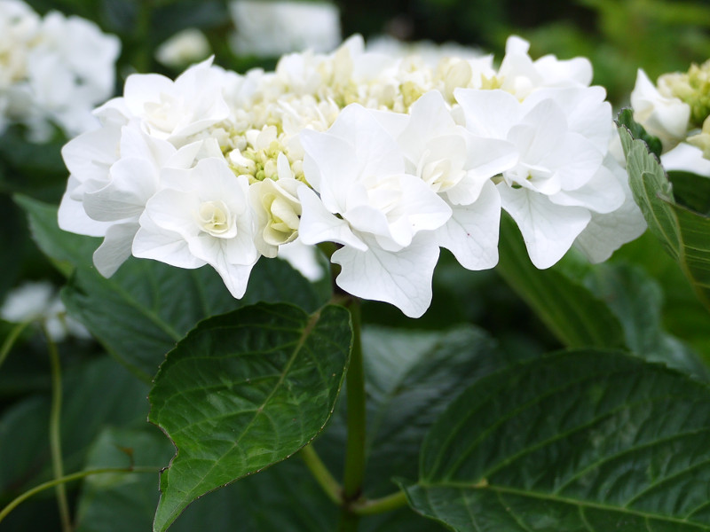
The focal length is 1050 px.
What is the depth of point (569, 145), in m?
0.279
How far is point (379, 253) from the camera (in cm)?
26.2
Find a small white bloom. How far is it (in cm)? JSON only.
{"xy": [371, 211], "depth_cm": 25.2}
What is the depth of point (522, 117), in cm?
27.8
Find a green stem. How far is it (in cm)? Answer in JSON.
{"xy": [355, 414], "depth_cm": 31.2}
